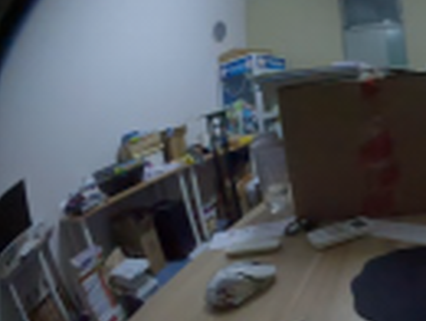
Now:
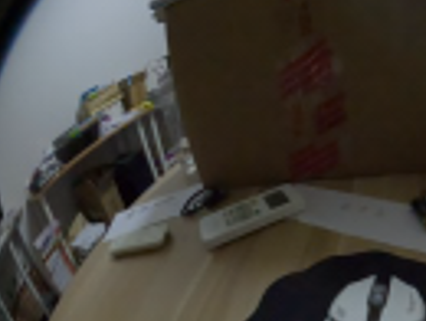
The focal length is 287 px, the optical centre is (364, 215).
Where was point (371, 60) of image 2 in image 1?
[413, 142]
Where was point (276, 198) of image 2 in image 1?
[358, 223]
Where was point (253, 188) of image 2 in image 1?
[336, 220]
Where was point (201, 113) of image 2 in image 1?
[304, 167]
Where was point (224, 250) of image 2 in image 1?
[329, 250]
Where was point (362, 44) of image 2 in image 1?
[408, 132]
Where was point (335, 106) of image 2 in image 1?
[392, 169]
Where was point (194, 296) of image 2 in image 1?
[317, 270]
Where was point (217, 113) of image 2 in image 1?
[316, 169]
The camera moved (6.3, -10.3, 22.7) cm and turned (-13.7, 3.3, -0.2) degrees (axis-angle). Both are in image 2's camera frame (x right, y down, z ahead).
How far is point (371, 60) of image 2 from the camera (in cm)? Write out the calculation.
Same point in image 1: (413, 142)
Lens distortion: too large to triangulate
Depth by eye ≈ 31.3 cm
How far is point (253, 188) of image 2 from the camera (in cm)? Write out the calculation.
Same point in image 1: (336, 220)
Lens distortion: too large to triangulate
Depth by eye ≈ 40.9 cm
